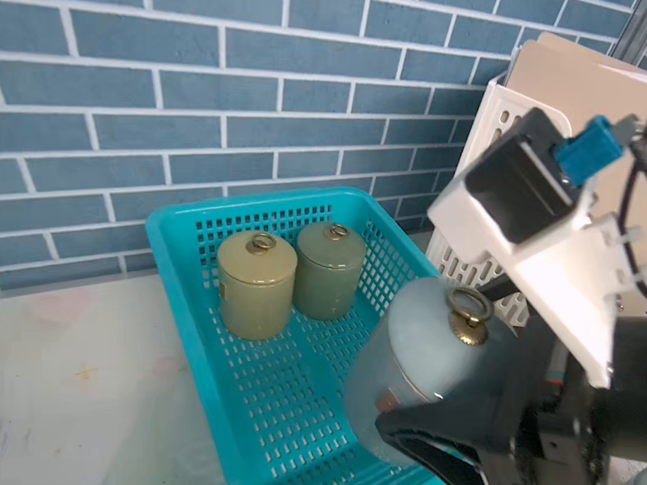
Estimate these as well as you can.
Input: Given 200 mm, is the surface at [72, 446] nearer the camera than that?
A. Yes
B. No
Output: B
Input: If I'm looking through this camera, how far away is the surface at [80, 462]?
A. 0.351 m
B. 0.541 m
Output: A
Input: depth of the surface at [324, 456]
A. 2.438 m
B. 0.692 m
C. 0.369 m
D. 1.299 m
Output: C
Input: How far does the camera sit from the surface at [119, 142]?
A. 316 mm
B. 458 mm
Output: B
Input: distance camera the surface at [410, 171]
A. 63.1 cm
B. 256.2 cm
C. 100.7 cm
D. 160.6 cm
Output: A
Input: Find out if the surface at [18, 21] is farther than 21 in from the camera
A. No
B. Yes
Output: A
